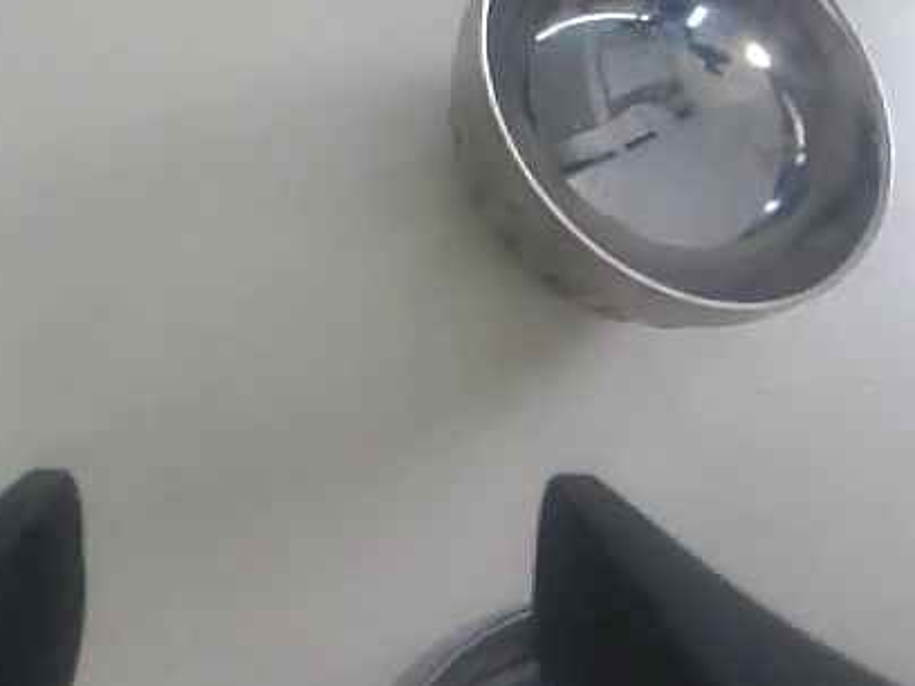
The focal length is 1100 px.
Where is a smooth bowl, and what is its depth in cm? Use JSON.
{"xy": [673, 135], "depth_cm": 35.3}
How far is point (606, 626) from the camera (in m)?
0.100
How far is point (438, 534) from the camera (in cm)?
31.4
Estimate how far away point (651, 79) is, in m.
0.357
